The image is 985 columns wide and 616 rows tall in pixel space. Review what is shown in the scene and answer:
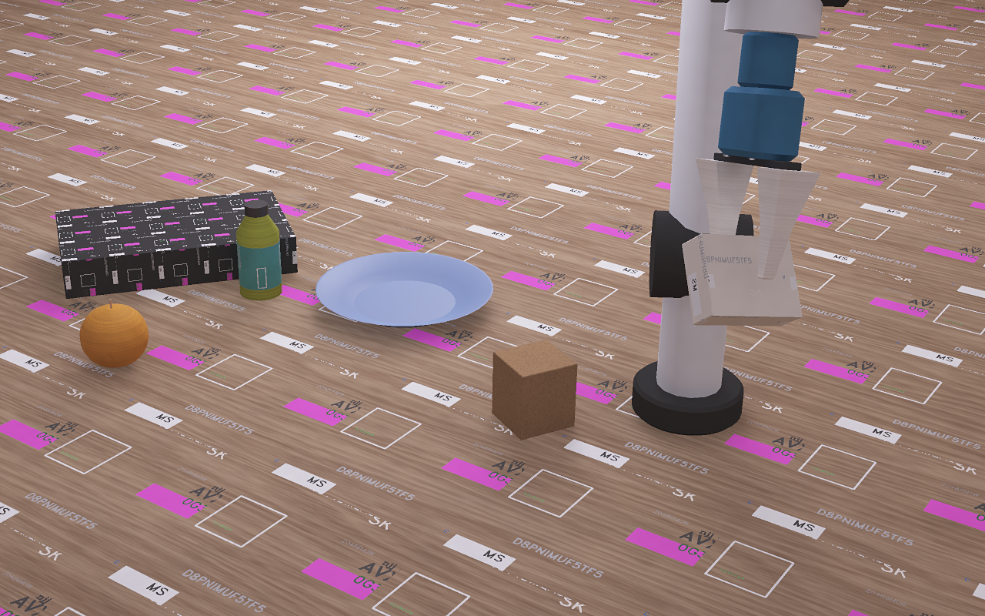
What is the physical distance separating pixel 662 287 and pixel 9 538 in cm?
69.8

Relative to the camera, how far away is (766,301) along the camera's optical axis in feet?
3.57

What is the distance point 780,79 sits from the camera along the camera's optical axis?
1.06 m

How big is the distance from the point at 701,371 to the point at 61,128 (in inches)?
55.00

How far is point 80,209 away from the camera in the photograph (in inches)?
76.22

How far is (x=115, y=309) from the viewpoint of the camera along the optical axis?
1608mm

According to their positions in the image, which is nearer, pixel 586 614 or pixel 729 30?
pixel 729 30

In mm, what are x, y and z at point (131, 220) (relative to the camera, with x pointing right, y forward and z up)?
(-496, 1904, 120)

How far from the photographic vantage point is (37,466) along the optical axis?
4.708 feet

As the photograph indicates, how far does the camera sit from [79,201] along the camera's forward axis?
211.0cm

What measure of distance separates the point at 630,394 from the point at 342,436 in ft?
1.11

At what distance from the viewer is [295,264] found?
188.0 cm

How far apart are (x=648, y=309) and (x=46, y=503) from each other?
80.0 cm

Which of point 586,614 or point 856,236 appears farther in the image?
point 856,236

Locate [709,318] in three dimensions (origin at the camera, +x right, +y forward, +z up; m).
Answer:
(0.168, 1.070, -0.008)

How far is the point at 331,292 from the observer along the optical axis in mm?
1793
